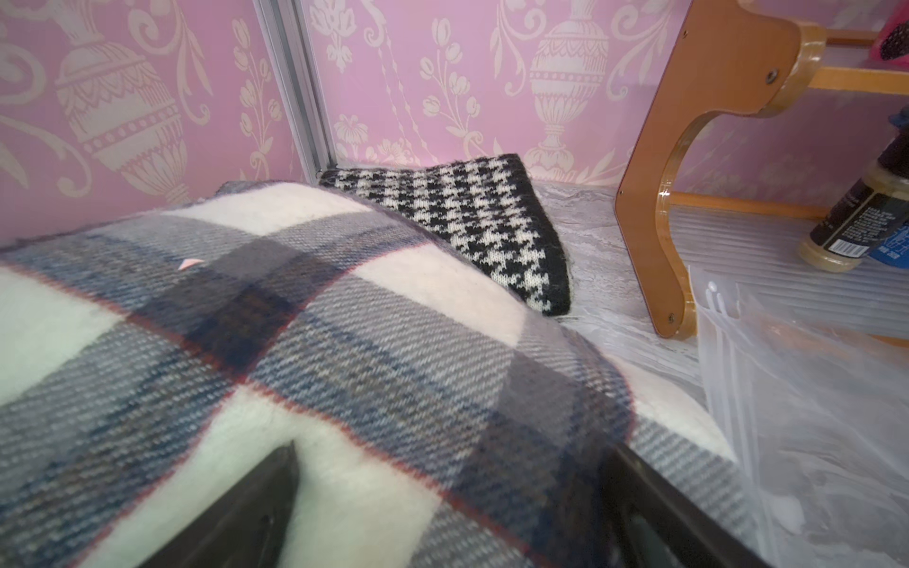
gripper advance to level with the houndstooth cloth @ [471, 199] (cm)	22.6
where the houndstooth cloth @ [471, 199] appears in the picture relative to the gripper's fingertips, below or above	above
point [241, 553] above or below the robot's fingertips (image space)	below
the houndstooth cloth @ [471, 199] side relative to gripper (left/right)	right
